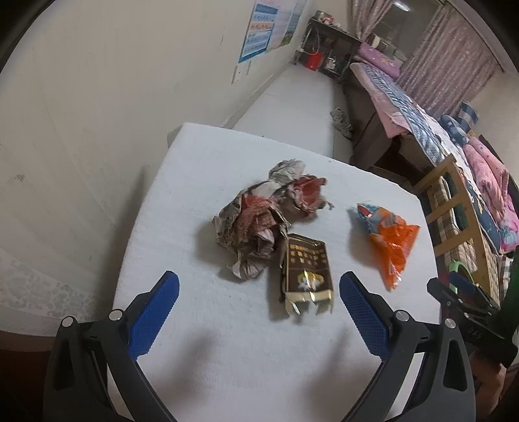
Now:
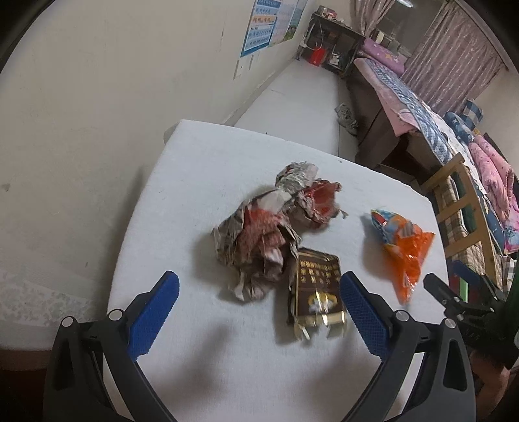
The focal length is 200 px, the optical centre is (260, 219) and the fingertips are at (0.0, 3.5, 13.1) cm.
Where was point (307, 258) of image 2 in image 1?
[296, 242]
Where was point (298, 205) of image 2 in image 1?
[288, 196]
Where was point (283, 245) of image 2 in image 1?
[273, 226]
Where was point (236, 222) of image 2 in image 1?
[234, 207]
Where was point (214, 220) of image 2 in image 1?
[214, 210]
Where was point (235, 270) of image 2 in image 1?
[234, 252]
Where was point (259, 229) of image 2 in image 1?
[253, 211]
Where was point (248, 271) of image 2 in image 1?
[244, 251]
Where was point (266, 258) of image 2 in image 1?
[259, 237]
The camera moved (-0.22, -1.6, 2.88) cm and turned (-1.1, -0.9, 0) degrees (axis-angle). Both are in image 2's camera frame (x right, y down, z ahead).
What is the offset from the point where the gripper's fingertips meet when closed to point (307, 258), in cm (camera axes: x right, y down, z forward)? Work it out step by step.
Match in image 1: (296, 242)
Lens distortion: small
With the camera's turn undone = (296, 242) rotated by (1.1, 0.9, 0) degrees = (299, 238)
Shift in y = 238 - 258 = -20 px
Pixels from centre = 238 - 219 = 19 px
Depth = (focal length * move down - pixels from centre * move ahead) / shift = (200 * (-1.6) - 19 * 2.88) / (-20) = (-320 - 54.72) / (-20) = -374.72 / (-20) = 18.7 cm
Right of the camera ~ 4.5 cm
Down from the camera ~ 3.8 cm
From the fingertips = (right, down, depth) - fingertips = (4.5, 3.8, 18.7) - (0.0, 3.5, 13.1) = (4.5, 0.3, 5.6) cm
Would the fingertips close on that exact spot? no
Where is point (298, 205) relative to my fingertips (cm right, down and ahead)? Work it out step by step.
Match in image 1: (288, 196)
Lens distortion: small
With the camera's turn undone = (288, 196) rotated by (1.1, 0.9, 0) degrees = (291, 192)
Shift in y = 192 - 205 = -13 px
Pixels from centre = 192 - 219 = -27 px
Depth = (focal length * move down - pixels from centre * move ahead) / shift = (200 * (-1.6) - (-27) * 2.88) / (-13) = (-320 - (-77.76)) / (-13) = -242.24 / (-13) = 18.6 cm
Right of the camera = (x - centre x) * depth / focal length = (298 - 260) * 18.6 / 200 = 3.5 cm
Down from the camera = (y - centre y) * depth / focal length = (205 - 219) * 18.6 / 200 = -1.3 cm
From the fingertips = (right, down, depth) - fingertips = (3.5, -1.3, 18.6) - (0.0, 3.5, 13.1) = (3.5, -4.8, 5.5) cm
Would the fingertips close on that exact spot? no
